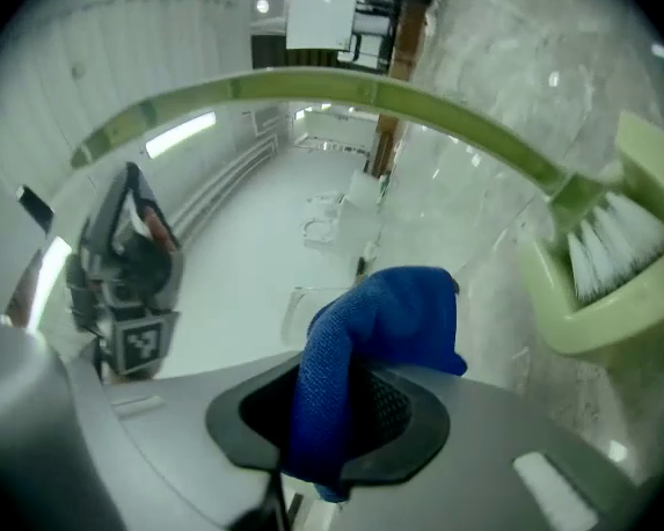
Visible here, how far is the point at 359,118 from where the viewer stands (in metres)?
3.558

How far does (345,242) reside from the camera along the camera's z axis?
1.636m

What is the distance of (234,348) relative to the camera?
1.584m

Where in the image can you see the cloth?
(392, 310)

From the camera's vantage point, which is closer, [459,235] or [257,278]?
[459,235]

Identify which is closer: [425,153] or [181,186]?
[425,153]

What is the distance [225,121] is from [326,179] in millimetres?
2178

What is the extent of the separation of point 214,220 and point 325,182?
2.074 m

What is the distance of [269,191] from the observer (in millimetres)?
2898

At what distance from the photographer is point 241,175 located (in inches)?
111.85

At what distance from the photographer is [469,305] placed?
24.0cm

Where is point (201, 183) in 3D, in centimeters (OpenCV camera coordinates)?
(-221.5, -138.5, 239.1)

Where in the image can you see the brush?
(615, 245)

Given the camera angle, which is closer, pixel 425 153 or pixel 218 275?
pixel 425 153

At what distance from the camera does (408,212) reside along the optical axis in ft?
2.461

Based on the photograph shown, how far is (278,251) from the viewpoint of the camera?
2244mm

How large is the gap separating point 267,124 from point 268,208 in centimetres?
214.1

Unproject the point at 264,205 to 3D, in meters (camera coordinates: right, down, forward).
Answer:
(-1.109, -0.986, 2.696)

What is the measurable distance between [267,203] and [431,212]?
278.6cm
